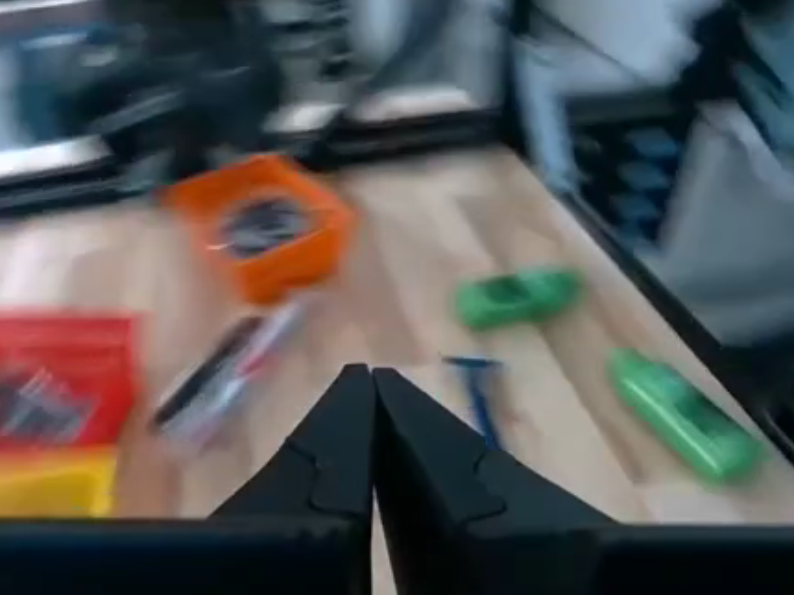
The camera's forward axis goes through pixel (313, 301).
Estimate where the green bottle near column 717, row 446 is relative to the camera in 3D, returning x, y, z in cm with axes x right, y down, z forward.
(23.9, 8.5, 35.0)
